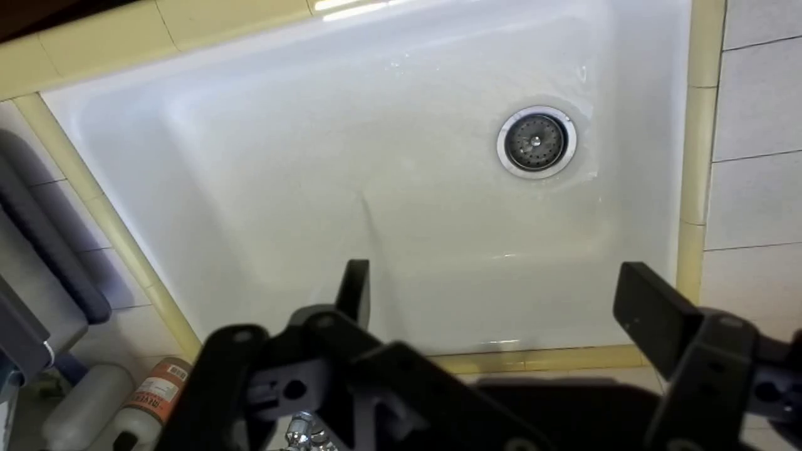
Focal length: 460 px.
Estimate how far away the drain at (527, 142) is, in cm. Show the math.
Real size ~ 10.8 cm
Opposite edges: (497, 142), (575, 142)
Size in the image = 575 - 497 = 78 px
Depth = focal length * real size / size in the image = 460 * 10.8 / 78 = 63.7 cm
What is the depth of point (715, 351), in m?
0.098
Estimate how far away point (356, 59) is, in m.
0.625
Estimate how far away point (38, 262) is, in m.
0.625
